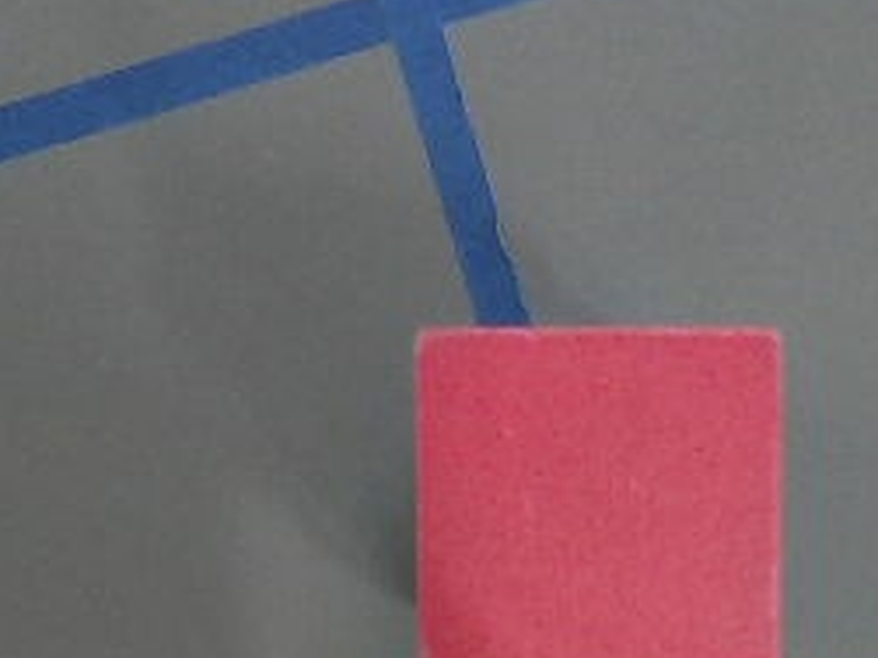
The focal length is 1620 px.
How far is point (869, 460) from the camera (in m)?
0.319
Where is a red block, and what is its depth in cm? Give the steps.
Position in the image: (603, 467)
Edge pixels: (421, 516), (781, 516)
Span in pixels = 781 - 421 = 360 px
Actual span: about 5.0 cm
Depth = focal length * actual span / span in pixels = 1620 * 5.0 / 360 = 22.5 cm
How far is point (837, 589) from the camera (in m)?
0.321
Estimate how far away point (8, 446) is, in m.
0.314
